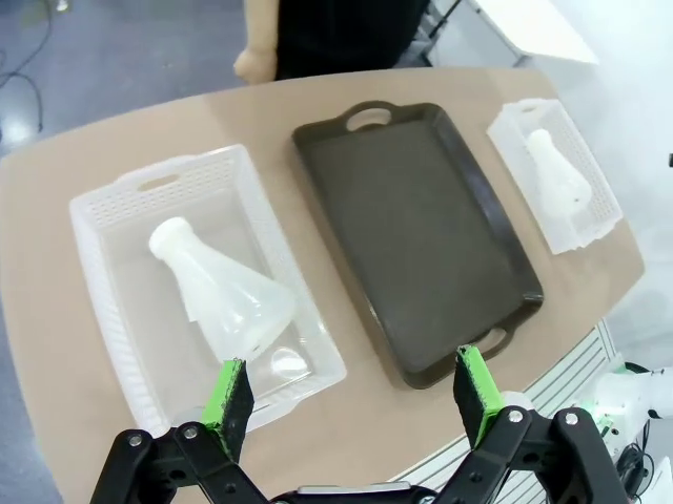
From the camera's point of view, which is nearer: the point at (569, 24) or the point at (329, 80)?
point at (329, 80)
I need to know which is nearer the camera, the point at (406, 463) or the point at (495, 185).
point at (406, 463)
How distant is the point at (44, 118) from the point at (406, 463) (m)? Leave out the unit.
1.894
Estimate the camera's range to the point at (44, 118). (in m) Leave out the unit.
1.300
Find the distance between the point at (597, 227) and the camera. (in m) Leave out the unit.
0.631
